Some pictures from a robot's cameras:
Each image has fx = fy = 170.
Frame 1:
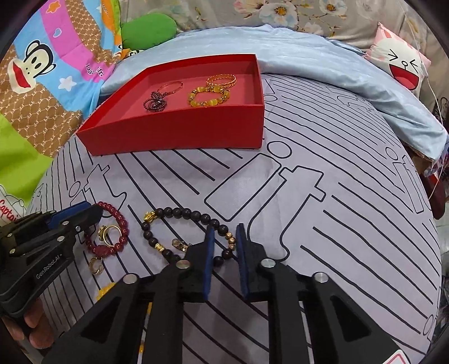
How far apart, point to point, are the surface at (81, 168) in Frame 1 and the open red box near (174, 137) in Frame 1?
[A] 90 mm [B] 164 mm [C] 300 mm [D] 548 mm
B
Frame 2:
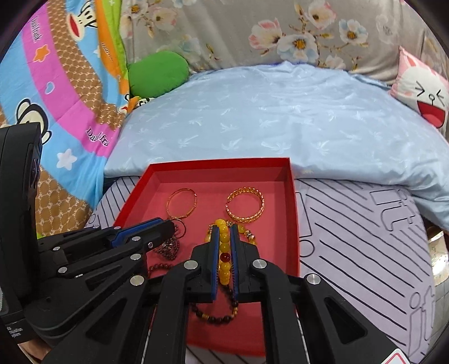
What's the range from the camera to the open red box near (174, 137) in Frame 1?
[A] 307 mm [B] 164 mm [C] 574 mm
B
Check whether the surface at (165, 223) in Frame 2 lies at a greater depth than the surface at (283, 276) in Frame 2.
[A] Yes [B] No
A
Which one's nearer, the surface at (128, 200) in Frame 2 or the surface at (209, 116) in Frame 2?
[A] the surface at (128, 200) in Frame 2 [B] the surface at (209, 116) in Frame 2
A
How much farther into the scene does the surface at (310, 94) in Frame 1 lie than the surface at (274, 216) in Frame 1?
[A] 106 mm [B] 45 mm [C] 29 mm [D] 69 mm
A
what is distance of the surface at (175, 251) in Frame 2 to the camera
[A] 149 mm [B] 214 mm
B
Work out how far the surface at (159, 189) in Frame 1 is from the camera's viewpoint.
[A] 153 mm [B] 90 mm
A
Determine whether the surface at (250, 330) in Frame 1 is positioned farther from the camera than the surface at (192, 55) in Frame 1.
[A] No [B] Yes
A
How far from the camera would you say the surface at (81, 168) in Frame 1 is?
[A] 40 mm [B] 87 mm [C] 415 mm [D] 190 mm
D
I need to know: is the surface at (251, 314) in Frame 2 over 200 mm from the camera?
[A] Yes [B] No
B
